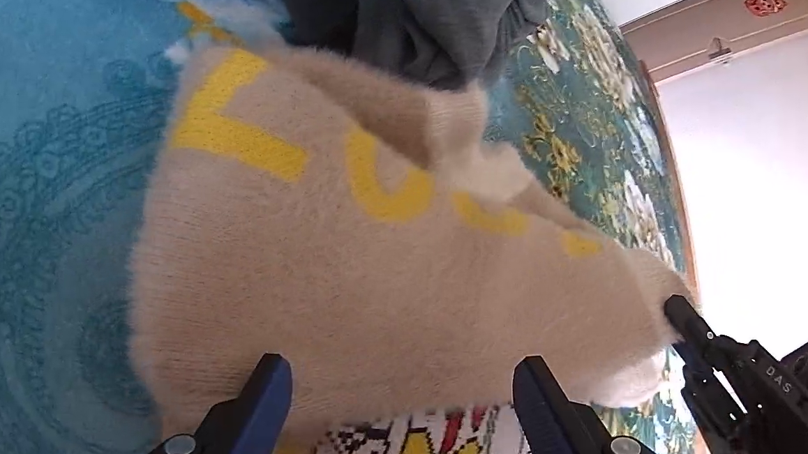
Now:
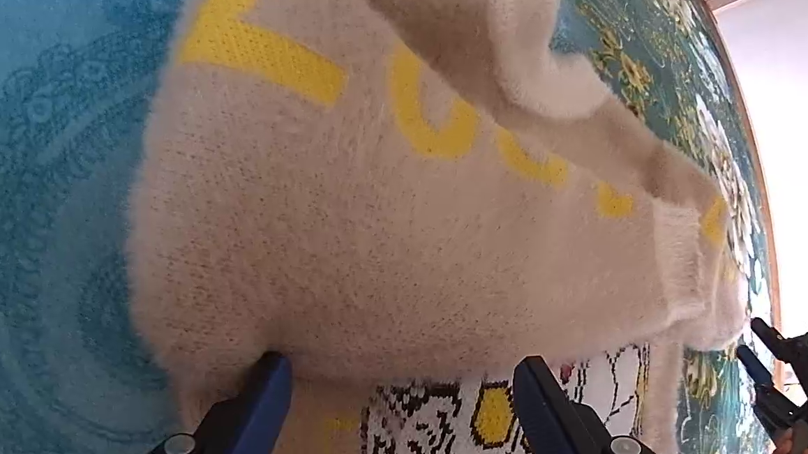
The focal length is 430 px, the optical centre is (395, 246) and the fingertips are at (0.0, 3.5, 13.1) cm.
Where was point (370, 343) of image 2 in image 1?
[330, 376]
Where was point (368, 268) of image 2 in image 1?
[327, 313]
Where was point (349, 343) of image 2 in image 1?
[311, 375]
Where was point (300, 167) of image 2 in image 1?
[271, 232]
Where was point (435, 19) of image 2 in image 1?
[380, 124]
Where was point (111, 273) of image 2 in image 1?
[107, 317]
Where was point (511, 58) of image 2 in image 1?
[443, 156]
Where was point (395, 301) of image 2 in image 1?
[351, 341]
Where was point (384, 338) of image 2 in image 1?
[342, 372]
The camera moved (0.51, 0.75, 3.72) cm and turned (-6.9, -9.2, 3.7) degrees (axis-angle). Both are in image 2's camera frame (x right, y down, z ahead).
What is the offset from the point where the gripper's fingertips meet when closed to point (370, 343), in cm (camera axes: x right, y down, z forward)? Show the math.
In image 1: (330, 376)
Lens distortion: too large to triangulate
Estimated depth: about 12.2 cm
Right of the camera = (x - centre x) * depth / focal length = (370 - 395) * 12.2 / 430 = -0.7 cm
Down from the camera = (y - centre y) * depth / focal length = (343 - 246) * 12.2 / 430 = 2.8 cm
Offset = (right, down, depth) - fingertips = (-0.7, 2.8, 12.2) - (0.0, 3.5, 13.1) = (-0.7, -0.7, -0.9) cm
Is that point where the fingertips would close? yes
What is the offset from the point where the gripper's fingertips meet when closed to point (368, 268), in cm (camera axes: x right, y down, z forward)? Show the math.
In image 1: (327, 313)
Lens distortion: too large to triangulate
Estimated depth: about 11.6 cm
Right of the camera = (x - centre x) * depth / focal length = (368 - 395) * 11.6 / 430 = -0.7 cm
Down from the camera = (y - centre y) * depth / focal length = (268 - 246) * 11.6 / 430 = 0.6 cm
Offset = (right, down, depth) - fingertips = (-0.7, 0.6, 11.6) - (0.0, 3.5, 13.1) = (-0.7, -2.9, -1.5) cm
Is that point where the fingertips would close? no
